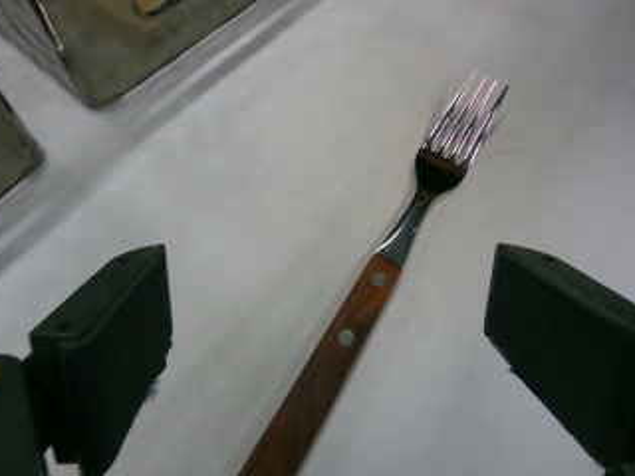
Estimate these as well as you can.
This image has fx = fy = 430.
Input: Estimate the camera's range to the fork @ (370, 296). A rough figure will do.
Output: 17cm
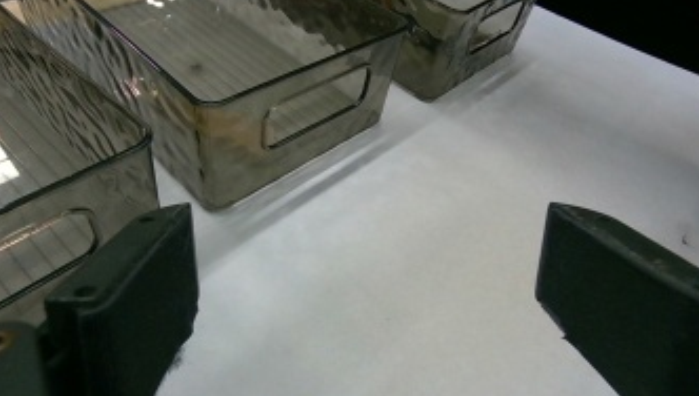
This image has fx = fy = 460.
Input: Estimate the camera's range to point (274, 93). A rough figure will do.
Output: 22cm
